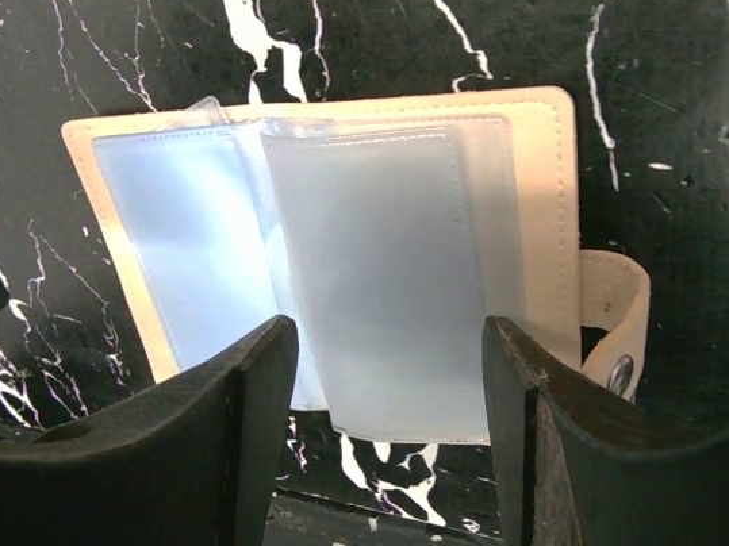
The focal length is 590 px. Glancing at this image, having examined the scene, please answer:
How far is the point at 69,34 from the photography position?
184 millimetres

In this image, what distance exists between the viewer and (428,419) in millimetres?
187

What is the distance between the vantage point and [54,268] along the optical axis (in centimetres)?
24.5

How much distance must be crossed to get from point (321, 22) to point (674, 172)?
9.1cm

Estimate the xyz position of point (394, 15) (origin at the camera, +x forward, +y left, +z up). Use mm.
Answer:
(136, -7, 60)

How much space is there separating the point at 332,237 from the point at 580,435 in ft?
0.36

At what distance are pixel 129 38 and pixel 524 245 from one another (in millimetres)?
128

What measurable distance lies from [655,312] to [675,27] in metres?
0.07

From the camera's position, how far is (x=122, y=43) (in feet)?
0.58

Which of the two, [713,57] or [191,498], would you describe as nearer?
[191,498]

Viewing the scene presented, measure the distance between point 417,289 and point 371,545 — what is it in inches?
5.25

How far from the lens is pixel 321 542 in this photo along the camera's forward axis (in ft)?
0.85

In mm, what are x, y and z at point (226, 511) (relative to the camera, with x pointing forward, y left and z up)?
(94, 21, -37)

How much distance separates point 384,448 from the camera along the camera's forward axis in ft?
0.68

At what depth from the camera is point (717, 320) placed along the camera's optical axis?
13.3 centimetres

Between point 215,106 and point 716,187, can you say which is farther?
point 215,106

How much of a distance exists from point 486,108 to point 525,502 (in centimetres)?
8.6

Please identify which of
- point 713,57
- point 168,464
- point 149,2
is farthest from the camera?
point 149,2

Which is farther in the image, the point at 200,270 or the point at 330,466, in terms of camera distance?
the point at 330,466

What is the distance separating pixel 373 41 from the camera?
0.463 ft

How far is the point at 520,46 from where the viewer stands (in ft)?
0.41

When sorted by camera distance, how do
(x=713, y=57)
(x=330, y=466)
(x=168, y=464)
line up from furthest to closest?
1. (x=330, y=466)
2. (x=713, y=57)
3. (x=168, y=464)

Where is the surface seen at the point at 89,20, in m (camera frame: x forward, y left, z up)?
(0.178, 0.081, 0.075)
